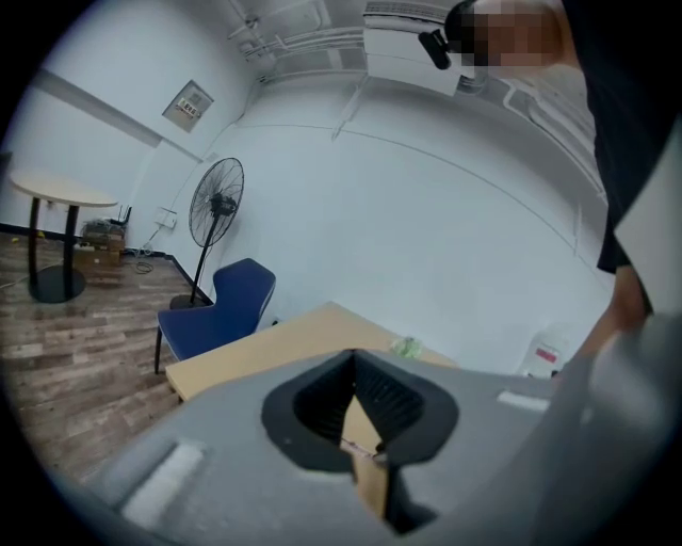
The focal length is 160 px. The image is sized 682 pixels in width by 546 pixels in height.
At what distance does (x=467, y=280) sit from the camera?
0.97m

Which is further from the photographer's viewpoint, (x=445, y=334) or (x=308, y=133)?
(x=308, y=133)

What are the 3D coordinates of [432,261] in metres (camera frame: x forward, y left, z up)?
(1.026, -0.575, 0.062)

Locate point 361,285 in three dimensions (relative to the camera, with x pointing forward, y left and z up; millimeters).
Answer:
(1109, -96, -101)

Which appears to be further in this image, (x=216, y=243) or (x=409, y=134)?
(x=216, y=243)

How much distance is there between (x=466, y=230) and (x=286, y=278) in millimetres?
1405

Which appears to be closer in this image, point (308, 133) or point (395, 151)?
point (395, 151)

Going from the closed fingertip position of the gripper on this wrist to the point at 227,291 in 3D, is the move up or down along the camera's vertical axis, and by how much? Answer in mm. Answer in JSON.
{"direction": "down", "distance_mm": 67}

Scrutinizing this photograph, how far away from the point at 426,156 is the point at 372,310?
129.0cm

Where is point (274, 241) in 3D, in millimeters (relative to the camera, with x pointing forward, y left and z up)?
(1261, 616, 246)

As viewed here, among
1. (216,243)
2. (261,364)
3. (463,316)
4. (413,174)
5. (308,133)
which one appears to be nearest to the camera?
(261,364)

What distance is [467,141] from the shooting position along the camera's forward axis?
3.268ft

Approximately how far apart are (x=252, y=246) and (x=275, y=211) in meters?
0.38

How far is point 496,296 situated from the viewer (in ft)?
3.01

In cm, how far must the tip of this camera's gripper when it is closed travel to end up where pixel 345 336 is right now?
62.2

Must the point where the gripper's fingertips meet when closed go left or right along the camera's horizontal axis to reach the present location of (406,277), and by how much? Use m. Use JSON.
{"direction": "right", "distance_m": 0.390}

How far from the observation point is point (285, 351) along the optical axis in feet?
1.32

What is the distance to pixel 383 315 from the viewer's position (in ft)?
3.52

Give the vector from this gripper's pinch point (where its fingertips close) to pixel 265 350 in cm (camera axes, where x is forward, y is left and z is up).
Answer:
(25.7, 22.2, -15.4)

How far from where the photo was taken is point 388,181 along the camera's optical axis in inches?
43.50

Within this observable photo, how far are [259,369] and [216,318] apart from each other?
0.77 metres

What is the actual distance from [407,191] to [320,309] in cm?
102.0

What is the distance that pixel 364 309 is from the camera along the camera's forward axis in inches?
43.18

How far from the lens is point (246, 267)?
0.88 m

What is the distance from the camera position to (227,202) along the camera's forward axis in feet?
3.69

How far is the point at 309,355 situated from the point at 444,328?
97.1 centimetres

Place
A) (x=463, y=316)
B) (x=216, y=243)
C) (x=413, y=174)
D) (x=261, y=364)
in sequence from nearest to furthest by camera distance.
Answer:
1. (x=261, y=364)
2. (x=463, y=316)
3. (x=413, y=174)
4. (x=216, y=243)
